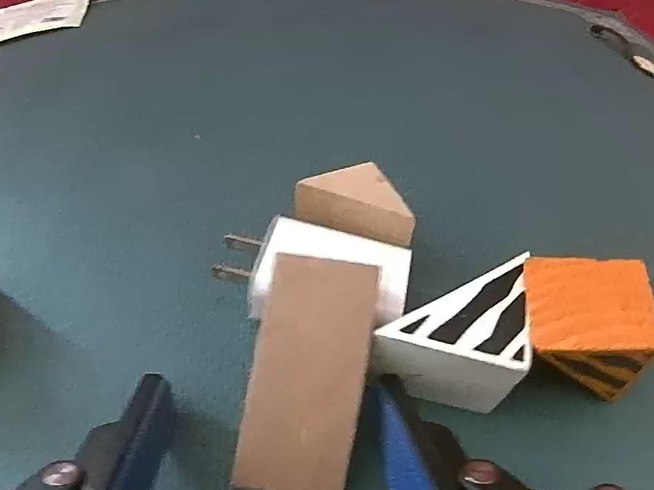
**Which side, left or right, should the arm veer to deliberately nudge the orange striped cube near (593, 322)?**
right

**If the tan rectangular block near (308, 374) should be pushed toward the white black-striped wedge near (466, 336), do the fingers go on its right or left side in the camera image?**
left

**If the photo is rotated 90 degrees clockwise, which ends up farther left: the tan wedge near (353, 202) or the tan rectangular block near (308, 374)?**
the tan rectangular block

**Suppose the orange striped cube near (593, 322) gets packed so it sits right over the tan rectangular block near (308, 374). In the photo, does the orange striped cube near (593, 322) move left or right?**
left

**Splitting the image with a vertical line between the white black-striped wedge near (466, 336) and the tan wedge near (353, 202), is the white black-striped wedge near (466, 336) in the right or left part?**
right

